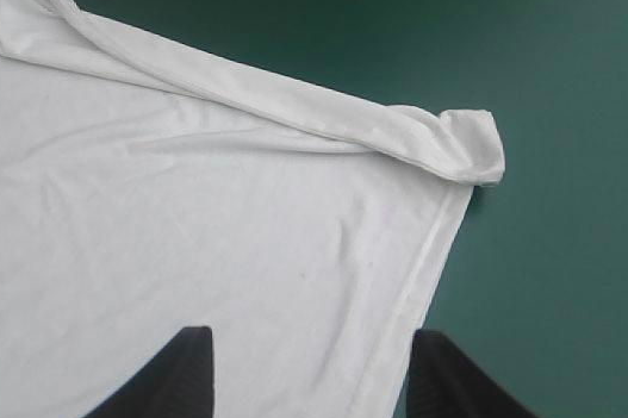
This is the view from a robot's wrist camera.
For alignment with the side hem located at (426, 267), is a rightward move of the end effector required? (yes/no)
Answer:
yes
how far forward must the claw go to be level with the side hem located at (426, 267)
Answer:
27.9 centimetres
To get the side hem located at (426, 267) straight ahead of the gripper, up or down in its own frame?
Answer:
down
